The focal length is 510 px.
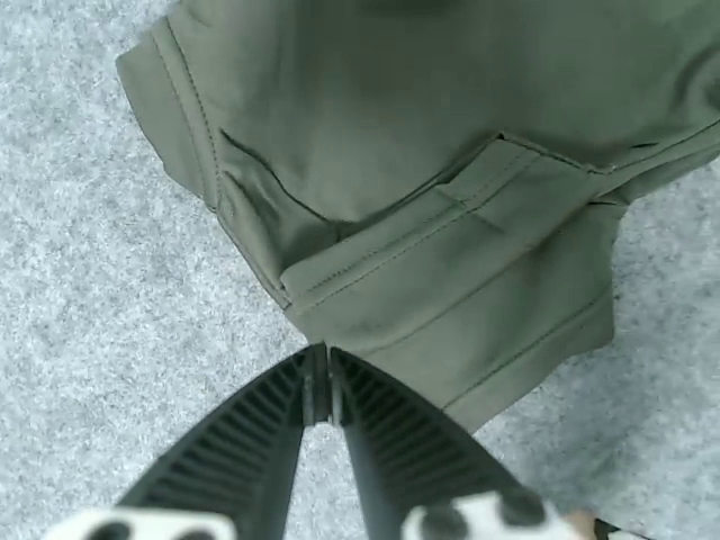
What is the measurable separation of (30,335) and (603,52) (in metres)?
0.246

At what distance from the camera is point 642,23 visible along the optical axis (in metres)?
0.169

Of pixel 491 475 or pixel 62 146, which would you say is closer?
pixel 491 475

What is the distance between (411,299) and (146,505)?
130 mm

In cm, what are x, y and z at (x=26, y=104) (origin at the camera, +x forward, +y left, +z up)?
(17.9, 11.3, 5.6)

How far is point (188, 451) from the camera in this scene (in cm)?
9.1

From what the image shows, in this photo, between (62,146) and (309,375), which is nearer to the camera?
(309,375)

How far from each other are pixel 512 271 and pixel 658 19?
9.6cm

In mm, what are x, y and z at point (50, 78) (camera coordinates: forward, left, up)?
(176, 103, 64)

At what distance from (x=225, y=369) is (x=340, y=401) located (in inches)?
4.54

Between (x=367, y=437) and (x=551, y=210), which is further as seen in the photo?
(x=551, y=210)

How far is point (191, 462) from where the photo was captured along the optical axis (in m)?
0.089

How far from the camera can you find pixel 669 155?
0.185 metres

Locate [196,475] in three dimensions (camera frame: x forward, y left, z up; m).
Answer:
(0.086, 0.026, -0.035)

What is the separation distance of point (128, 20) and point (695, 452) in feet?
0.994

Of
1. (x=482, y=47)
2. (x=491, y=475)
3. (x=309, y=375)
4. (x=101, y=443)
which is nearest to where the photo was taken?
(x=491, y=475)

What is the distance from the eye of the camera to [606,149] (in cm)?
18.5

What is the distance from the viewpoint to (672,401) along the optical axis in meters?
0.233

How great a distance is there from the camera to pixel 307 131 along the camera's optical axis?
0.181 metres

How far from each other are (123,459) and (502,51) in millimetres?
236

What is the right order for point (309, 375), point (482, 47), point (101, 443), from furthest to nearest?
point (101, 443)
point (482, 47)
point (309, 375)

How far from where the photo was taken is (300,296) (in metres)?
0.196

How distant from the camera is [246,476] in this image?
86 millimetres
